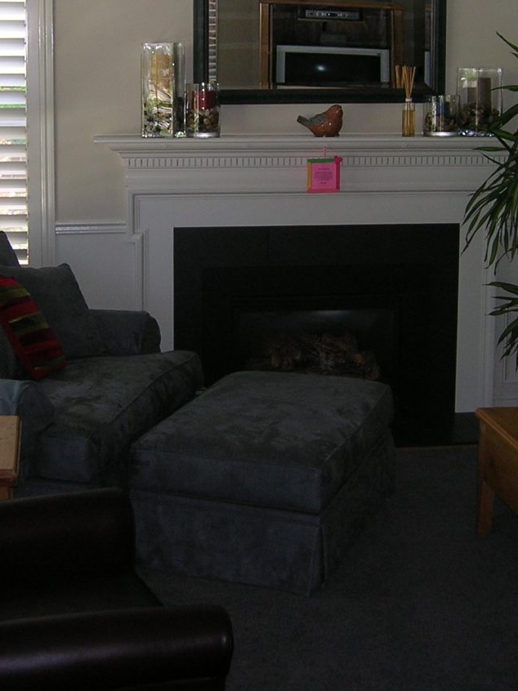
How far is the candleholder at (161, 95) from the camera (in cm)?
546.5
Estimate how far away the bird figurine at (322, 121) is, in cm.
528.2
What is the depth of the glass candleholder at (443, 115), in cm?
539.7
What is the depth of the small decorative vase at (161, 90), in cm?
546.5
